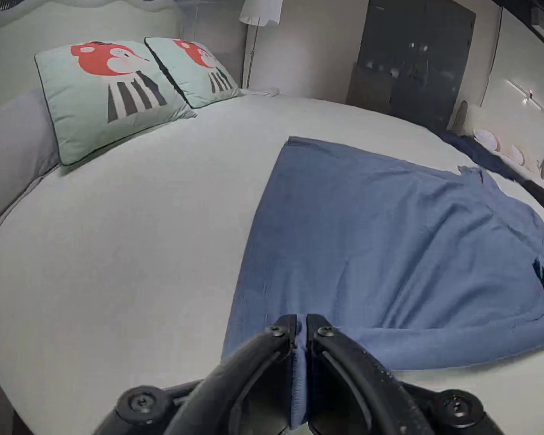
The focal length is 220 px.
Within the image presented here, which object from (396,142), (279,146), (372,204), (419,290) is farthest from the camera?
(396,142)

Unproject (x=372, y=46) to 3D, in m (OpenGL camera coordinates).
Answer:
(1.102, 2.068, -1.886)

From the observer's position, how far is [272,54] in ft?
7.038

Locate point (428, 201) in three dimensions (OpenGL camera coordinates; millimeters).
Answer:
(220, 26, -256)

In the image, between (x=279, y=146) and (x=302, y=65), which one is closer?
(x=279, y=146)

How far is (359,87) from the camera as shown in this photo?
1512mm

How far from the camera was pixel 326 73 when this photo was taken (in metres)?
2.191

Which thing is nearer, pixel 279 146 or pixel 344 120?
pixel 279 146

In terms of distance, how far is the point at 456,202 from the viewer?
0.253m

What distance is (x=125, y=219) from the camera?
0.217 meters

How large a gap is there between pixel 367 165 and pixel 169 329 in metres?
0.352

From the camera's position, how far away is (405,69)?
1936mm

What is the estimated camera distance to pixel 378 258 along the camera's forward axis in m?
0.181

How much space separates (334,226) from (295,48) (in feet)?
8.983

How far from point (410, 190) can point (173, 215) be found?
0.316 metres

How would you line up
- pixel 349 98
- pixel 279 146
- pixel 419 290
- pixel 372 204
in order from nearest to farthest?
1. pixel 419 290
2. pixel 372 204
3. pixel 279 146
4. pixel 349 98

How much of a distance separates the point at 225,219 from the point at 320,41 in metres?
2.772

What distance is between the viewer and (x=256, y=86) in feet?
7.802

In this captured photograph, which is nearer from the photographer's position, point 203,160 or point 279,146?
point 203,160

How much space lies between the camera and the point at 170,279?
164mm

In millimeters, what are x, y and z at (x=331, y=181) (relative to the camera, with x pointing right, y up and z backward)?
(81, 50, -286)

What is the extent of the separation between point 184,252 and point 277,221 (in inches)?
3.75

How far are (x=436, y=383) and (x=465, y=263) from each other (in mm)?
137
